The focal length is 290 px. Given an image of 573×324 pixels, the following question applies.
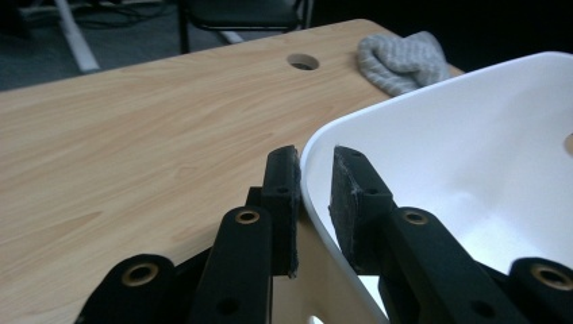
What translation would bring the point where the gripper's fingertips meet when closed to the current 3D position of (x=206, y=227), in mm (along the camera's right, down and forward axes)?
(-74, 45, 122)

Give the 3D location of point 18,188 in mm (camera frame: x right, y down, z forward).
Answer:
(-216, 21, 234)

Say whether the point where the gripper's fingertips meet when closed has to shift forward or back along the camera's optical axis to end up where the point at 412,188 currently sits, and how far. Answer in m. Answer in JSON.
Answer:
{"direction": "forward", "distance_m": 0.112}

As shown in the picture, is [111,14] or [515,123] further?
[111,14]

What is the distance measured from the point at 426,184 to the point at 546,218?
0.11 metres

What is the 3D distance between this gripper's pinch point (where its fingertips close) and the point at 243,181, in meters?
0.17

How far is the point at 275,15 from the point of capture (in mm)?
966

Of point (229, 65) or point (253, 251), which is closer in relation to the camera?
point (253, 251)

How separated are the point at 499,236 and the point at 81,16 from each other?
2.10 m

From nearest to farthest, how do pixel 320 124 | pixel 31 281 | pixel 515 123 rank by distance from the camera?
pixel 31 281 → pixel 515 123 → pixel 320 124

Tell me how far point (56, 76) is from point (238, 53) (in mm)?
1253

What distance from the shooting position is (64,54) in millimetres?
1362

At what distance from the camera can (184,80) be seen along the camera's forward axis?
1.202ft

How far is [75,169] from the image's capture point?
0.25 m

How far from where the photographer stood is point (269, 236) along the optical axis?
0.07 metres

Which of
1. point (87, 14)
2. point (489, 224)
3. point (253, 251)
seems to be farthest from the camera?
point (87, 14)

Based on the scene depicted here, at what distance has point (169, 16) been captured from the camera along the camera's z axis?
5.834ft

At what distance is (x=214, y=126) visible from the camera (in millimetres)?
318

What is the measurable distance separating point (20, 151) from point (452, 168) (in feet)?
1.21

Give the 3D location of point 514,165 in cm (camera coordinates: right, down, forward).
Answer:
(19.2, 0.2, 24.6)

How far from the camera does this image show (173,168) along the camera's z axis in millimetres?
271

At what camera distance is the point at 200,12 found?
903 mm

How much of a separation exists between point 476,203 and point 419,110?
0.469ft

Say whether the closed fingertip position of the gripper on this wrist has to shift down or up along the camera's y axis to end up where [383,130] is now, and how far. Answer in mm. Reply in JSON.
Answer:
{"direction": "up", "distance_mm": 26}

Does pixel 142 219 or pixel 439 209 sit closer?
pixel 142 219

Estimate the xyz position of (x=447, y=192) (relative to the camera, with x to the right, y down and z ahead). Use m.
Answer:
(0.139, 0.026, 0.252)

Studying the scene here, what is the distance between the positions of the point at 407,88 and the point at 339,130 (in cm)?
31.8
